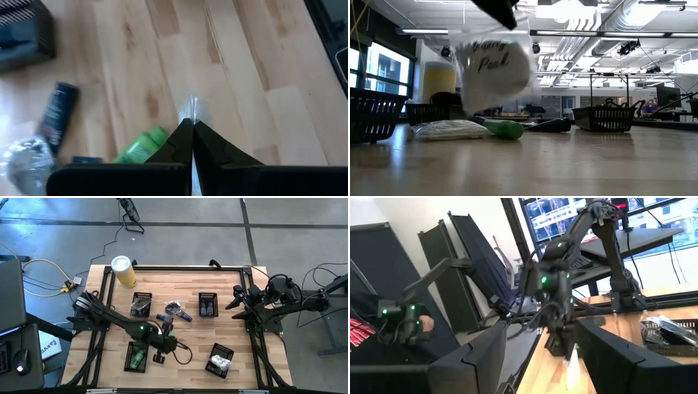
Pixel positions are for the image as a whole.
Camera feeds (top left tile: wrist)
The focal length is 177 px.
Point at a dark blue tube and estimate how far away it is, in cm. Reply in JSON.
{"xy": [57, 117], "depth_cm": 25.3}
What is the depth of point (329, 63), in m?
0.236
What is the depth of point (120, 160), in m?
0.228
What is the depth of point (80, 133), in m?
0.265
